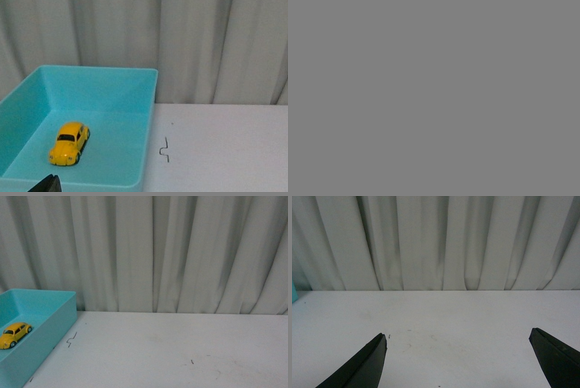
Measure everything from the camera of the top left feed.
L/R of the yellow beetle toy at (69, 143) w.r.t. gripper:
left
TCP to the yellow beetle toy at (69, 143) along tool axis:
12 in
